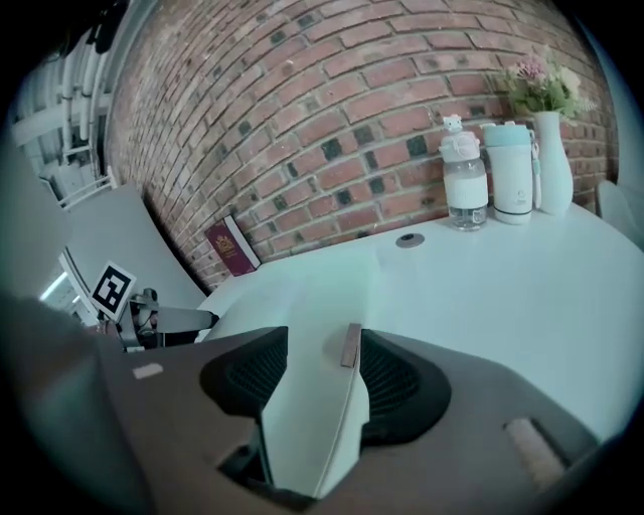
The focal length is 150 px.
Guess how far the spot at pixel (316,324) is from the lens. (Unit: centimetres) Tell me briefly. About 21.3 centimetres.
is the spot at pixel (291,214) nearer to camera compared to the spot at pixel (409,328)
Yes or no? No
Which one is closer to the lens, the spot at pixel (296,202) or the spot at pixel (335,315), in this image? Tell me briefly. The spot at pixel (335,315) is in front.
